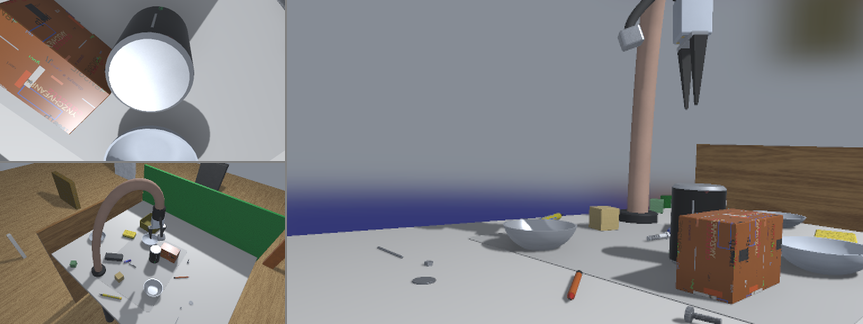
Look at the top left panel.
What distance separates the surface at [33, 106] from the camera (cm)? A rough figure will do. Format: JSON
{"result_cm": 27}

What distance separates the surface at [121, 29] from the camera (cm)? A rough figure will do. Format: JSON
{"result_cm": 31}

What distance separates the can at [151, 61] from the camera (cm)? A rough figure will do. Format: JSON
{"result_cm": 21}

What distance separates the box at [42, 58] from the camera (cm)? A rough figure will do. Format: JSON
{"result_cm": 25}

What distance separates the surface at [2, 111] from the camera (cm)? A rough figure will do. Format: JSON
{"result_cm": 39}

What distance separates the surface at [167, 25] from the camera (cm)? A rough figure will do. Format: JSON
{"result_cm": 23}

